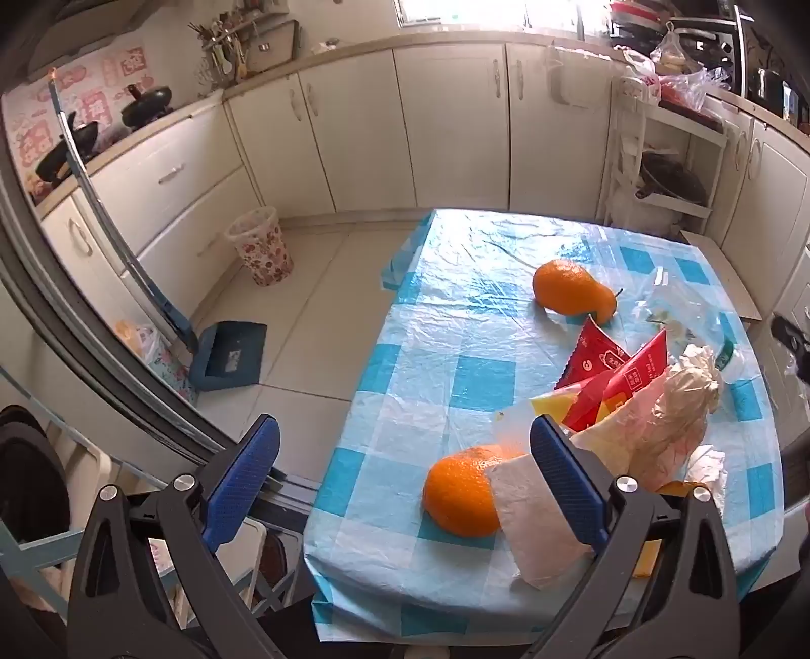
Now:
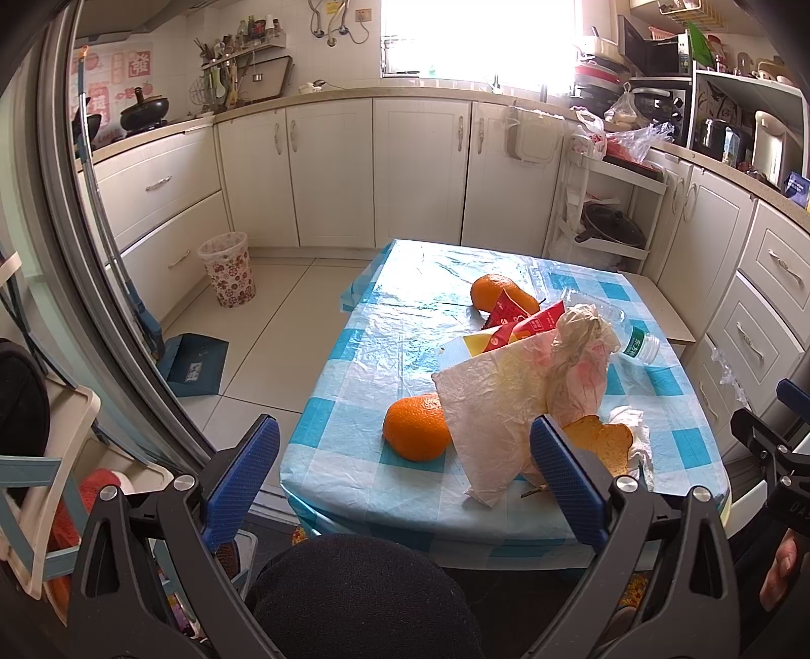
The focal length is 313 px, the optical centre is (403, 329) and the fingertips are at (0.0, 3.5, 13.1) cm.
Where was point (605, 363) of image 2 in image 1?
[708, 424]
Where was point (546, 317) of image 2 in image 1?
[646, 363]
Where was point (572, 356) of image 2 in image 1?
[677, 433]
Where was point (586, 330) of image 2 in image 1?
[700, 403]
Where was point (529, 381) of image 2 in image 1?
[615, 462]
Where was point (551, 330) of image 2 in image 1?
[650, 384]
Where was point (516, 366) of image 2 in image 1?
[603, 451]
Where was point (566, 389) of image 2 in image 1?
[656, 459]
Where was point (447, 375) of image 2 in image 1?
[507, 470]
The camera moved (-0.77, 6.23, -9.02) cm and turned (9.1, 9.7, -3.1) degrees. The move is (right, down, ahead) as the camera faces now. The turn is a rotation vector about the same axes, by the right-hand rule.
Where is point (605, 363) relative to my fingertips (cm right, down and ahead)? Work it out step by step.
Same point in image 1: (708, 424)
Lens distortion: too large to triangulate
Depth by eye ≈ 23.3 cm
Right of the camera ≈ 17.9 cm
Down from the camera ≈ 3.0 cm
From the fingertips = (right, down, depth) - fingertips = (17.9, 3.0, 23.3) - (0.0, 3.5, 13.1) = (17.9, -0.5, 10.2) cm
Between the fingers? no
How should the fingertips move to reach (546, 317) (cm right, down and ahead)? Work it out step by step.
Same point in image 1: (646, 363)
Lens distortion: too large to triangulate
Depth by eye ≈ 25.1 cm
Right of the camera ≈ 12.4 cm
Down from the camera ≈ -1.1 cm
From the fingertips = (right, down, depth) - fingertips = (12.4, -1.1, 25.1) - (0.0, 3.5, 13.1) = (12.4, -4.6, 12.0) cm
Between the fingers? no
